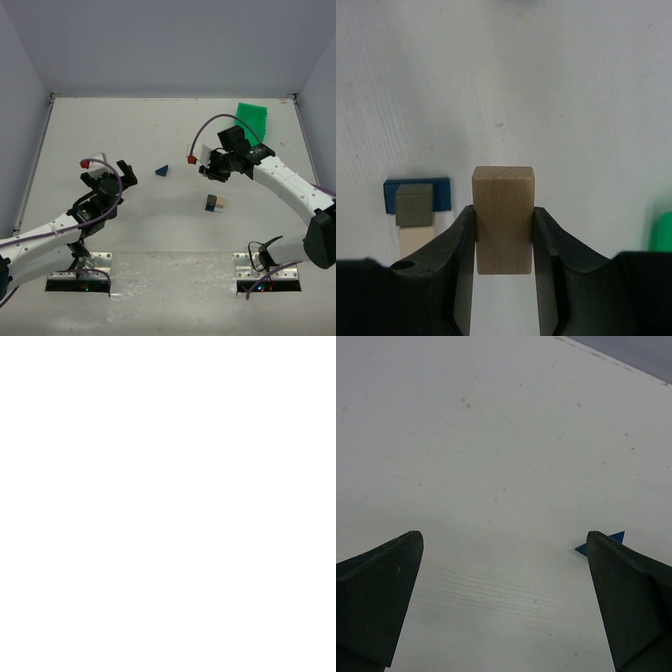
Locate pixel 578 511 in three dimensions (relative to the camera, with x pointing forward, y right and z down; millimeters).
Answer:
(344, 95, 9)

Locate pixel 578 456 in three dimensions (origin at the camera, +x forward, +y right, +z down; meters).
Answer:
(0.382, 0.107, -0.067)

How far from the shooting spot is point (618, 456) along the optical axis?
406 millimetres

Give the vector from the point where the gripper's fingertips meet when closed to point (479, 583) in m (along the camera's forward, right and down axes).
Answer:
(0.127, -0.024, 0.054)

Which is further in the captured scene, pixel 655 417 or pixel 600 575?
pixel 655 417

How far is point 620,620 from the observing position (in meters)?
0.10

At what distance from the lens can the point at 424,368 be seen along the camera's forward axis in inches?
14.55

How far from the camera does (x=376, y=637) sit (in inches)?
4.00

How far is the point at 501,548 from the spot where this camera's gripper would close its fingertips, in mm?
150

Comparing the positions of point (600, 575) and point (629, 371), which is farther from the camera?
point (629, 371)

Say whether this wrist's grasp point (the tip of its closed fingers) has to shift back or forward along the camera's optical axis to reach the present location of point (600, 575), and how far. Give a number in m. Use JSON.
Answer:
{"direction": "back", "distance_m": 0.021}

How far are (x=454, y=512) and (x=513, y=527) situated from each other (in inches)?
2.68

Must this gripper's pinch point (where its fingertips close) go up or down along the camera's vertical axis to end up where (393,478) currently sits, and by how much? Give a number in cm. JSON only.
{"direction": "up", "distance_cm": 5.3}

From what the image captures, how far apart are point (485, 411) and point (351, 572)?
1.036ft

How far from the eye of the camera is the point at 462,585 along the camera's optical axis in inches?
10.63

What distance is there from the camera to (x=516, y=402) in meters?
0.39

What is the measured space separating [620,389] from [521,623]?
430 mm

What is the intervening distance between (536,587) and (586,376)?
0.37m

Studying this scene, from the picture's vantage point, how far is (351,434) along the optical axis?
303 millimetres

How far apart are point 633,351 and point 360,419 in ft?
1.62

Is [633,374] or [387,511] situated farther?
[633,374]

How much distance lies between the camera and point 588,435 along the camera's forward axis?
1.331ft

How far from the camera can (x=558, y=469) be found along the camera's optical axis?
36.3 cm

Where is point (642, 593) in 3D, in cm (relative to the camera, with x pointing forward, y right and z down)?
(8.6, 4.5, 2.9)

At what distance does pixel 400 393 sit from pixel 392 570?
0.29 meters

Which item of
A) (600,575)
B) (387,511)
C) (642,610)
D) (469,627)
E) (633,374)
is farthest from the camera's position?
(633,374)

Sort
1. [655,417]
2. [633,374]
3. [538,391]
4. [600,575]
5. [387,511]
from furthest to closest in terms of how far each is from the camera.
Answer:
[633,374], [655,417], [538,391], [387,511], [600,575]
